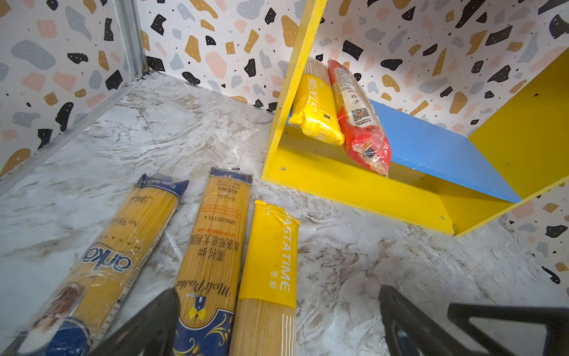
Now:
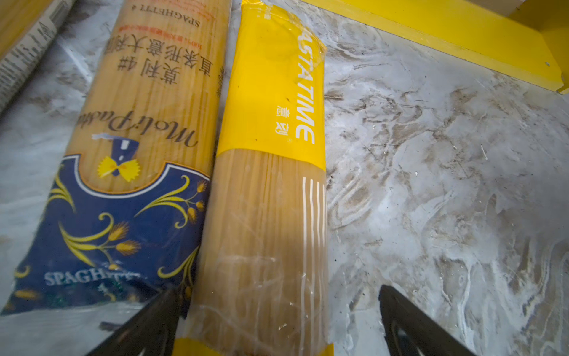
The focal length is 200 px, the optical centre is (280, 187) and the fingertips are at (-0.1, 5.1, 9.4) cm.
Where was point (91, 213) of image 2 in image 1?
[186, 338]
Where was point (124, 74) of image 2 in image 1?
[200, 258]
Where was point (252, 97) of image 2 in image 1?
[258, 266]
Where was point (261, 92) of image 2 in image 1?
[263, 262]
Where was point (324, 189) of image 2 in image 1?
[295, 319]
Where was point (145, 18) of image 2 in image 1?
[210, 224]
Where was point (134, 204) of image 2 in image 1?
[203, 332]
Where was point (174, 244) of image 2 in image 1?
[218, 355]
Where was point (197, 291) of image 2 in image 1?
out of view
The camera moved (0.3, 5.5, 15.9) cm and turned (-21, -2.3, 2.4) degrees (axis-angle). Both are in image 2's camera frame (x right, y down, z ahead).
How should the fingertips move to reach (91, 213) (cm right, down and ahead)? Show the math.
Same point in image 1: (186, 338)
Lens distortion: small
Corrected for the turn = (186, 338) rotated by (21, 2.3, -2.4) degrees = (214, 246)
Parallax in x = 214 − 91 = 123 px
Pixels from centre = 214 − 280 = -66 px
Depth = (focal length × move right − pixels from centre × move ahead) ÷ parallax = (200 × 0.3 − (-66) × 15.9) ÷ 123 = (60 − (-1049.4)) ÷ 123 = 1109.4 ÷ 123 = 9.0 cm
Right of the camera = (x − centre x) × depth ÷ focal length = (91 − 280) × 9.0 ÷ 200 = -8.5 cm
Down from the camera = (y − centre y) × depth ÷ focal length = (213 − 187) × 9.0 ÷ 200 = 1.2 cm
From the fingertips = (right, down, depth) − fingertips = (-8.5, 1.2, 9.0) − (-0.1, 5.1, 9.4) = (-8.4, -3.9, -0.4) cm
Is that point where the fingertips would close? no
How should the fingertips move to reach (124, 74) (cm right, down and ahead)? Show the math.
Same point in image 1: (200, 258)
Lens distortion: small, but non-square pixels can throw off triangulation
Depth by eye ≈ 12.1 cm
Right of the camera ≈ -9.5 cm
Down from the camera ≈ -6.4 cm
From the fingertips = (right, down, depth) − fingertips = (-9.5, -6.4, 12.1) − (-0.1, 5.1, 9.4) = (-9.4, -11.5, 2.7) cm
Is that point where the fingertips would close? no
